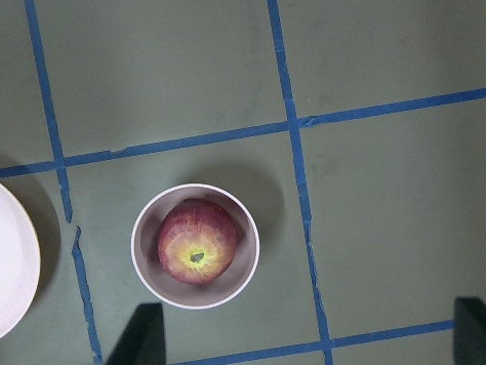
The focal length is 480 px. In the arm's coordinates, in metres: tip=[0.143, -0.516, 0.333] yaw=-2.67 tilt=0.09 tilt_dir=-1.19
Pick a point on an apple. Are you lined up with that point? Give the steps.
Apple: pixel (196, 243)
Going straight down, the gripper lands at: (283, 189)
Error right in the image ≈ -0.081 m
Error up in the image ≈ -0.040 m
Image right, in the arm's axes = (cos(yaw), sin(yaw)) = (cos(-2.67), sin(-2.67)) = (-0.891, -0.454)
Image up, in the arm's axes = (-sin(yaw), cos(yaw)) = (0.454, -0.891)
Move = error right * image right + error up * image up = -0.081 * (-0.891, -0.454) + (-0.040) * (0.454, -0.891) = (0.054, 0.072) m
Goal = tip + move = (0.143, -0.516) + (0.054, 0.072) = (0.197, -0.444) m
Length of the move = sqrt(0.054^2 + 0.072^2) = 0.090 m
Lined up (within 0.02 m)? 0.090 >= 0.02, so no
